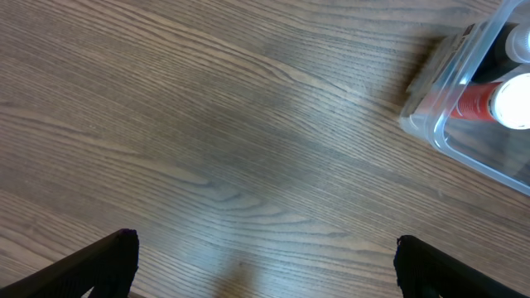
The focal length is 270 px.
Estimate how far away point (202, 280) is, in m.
0.36
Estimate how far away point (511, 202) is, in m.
0.32
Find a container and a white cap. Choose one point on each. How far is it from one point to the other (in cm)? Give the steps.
Container: pixel (486, 145), depth ≈ 30.5 cm
White cap: pixel (510, 98), depth ≈ 16.3 cm
Gap in the image plane ≈ 10.6 cm
Depth gap = 30.5 − 16.3 = 14.2 cm
Distance = √(gap in the image plane² + depth gap²) = √(10.6² + 14.2²) = 17.7 cm
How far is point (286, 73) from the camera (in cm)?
30.5
